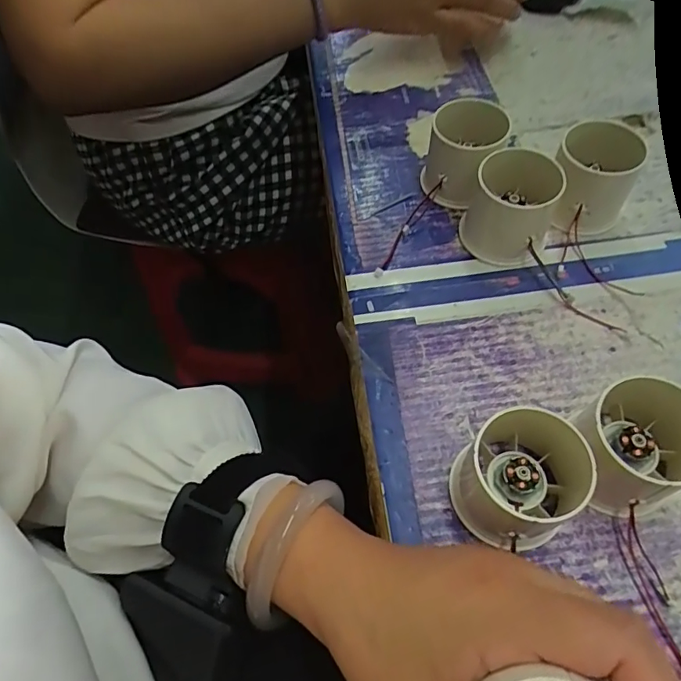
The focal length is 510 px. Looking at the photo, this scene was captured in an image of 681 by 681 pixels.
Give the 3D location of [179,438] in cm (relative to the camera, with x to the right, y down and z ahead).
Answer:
(-8.1, 5.0, 25.6)

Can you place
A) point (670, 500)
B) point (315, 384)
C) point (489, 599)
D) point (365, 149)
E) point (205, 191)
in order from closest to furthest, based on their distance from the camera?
point (489, 599) < point (670, 500) < point (365, 149) < point (205, 191) < point (315, 384)

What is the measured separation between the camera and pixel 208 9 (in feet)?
1.204

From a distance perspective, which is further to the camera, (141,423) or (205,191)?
(205,191)

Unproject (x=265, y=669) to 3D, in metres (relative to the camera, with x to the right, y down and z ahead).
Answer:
(-0.044, 0.193, 0.299)

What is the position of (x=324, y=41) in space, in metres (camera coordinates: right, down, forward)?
(-0.014, -0.254, 0.431)

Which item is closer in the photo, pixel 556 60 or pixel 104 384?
pixel 104 384

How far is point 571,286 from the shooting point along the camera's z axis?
319 millimetres

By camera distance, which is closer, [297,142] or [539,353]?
[539,353]

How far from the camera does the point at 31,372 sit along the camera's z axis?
0.885 ft

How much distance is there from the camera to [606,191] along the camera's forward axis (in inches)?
12.76

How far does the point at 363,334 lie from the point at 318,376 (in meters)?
0.737

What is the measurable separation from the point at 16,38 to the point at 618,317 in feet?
2.042

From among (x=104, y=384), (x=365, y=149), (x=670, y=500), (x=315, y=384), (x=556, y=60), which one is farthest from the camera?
(x=315, y=384)

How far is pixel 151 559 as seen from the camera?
0.848ft

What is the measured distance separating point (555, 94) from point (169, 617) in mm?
467

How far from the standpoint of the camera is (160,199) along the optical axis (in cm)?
56.7

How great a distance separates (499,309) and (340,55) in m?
0.296

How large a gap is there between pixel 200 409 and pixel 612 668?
0.207m

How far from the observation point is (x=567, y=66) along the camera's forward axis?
448 millimetres

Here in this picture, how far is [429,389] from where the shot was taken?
290mm

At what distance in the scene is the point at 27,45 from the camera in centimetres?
52.7
